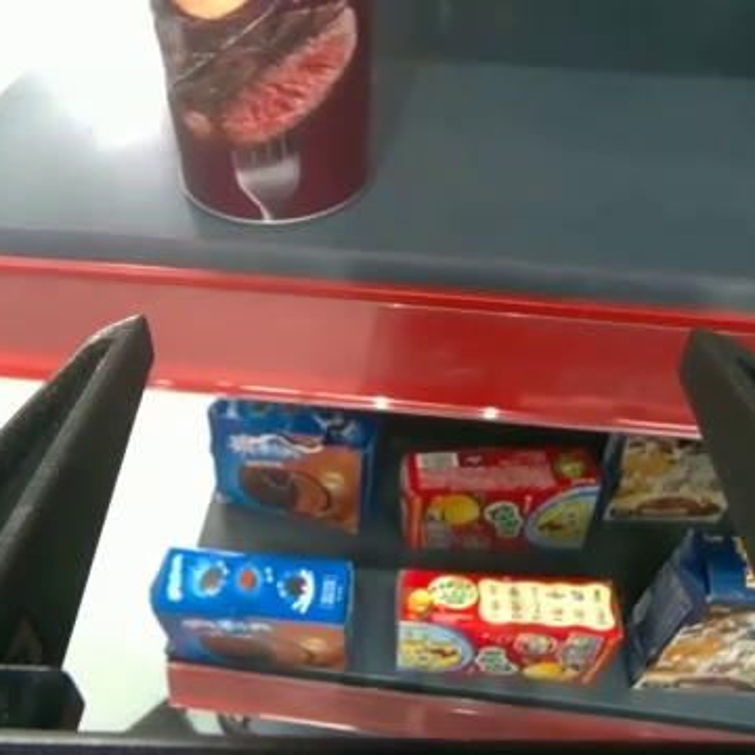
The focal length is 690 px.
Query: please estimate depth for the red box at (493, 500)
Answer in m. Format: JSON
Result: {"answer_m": 0.562}
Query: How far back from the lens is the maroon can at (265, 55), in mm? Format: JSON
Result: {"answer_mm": 191}
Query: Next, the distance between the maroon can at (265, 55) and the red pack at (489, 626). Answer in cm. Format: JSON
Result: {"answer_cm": 40.8}
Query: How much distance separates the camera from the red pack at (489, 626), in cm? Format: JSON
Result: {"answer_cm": 48.2}
